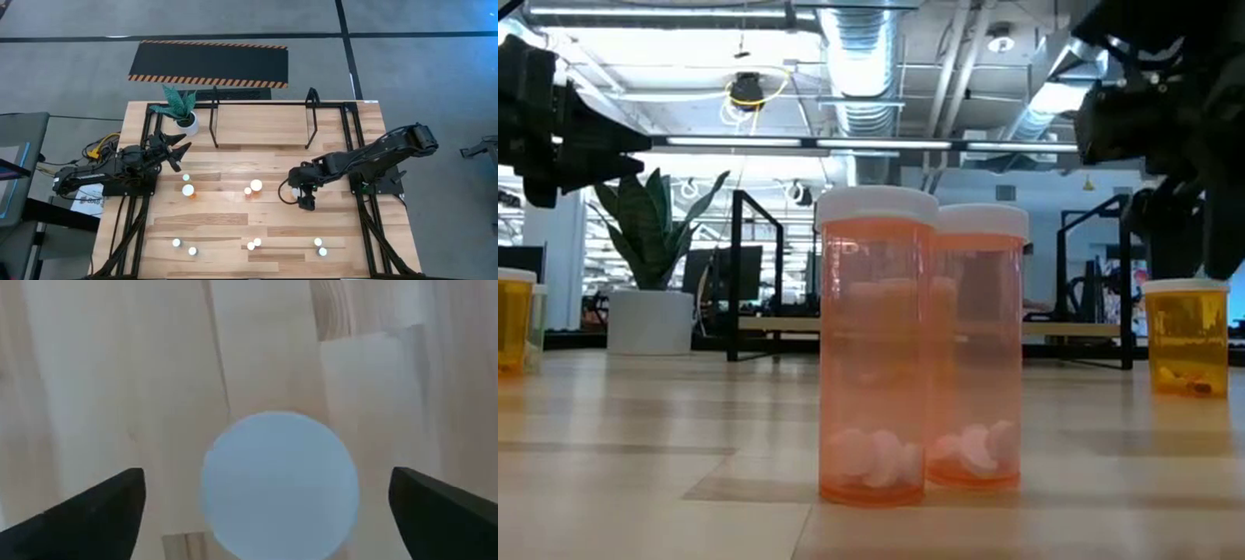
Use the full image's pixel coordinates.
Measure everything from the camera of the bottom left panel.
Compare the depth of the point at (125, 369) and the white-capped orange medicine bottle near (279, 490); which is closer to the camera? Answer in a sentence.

Looking at the point at (125, 369) and the white-capped orange medicine bottle near (279, 490), the camera sits closer to the white-capped orange medicine bottle near (279, 490).

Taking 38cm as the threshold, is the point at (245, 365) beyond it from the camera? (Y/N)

N

